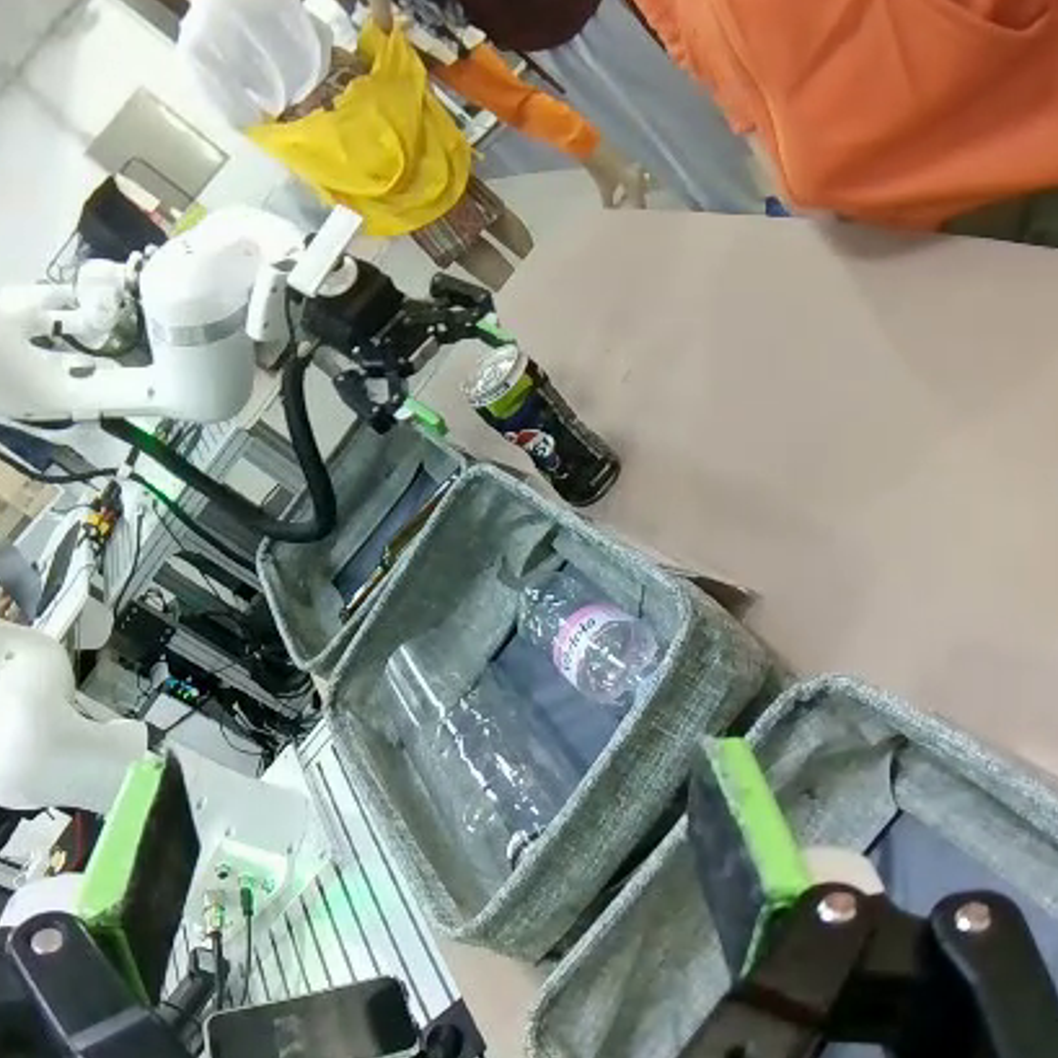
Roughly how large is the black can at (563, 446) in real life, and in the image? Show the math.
True span ≈ 14.1 cm
Endpoints: (482, 365), (609, 491)
Apparent span = √((609 - 482)² + (491 - 365)²) = 179 px
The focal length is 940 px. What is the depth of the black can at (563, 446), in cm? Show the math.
Depth = focal length · true span / apparent span = 940 · 14.1 / 179 = 74.0 cm
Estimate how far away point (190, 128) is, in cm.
517.2
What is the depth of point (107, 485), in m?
2.671
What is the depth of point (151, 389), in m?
0.865
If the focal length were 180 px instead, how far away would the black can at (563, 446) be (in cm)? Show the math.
Depth = focal length · true span / apparent span = 180 · 14.1 / 179 = 14.2 cm
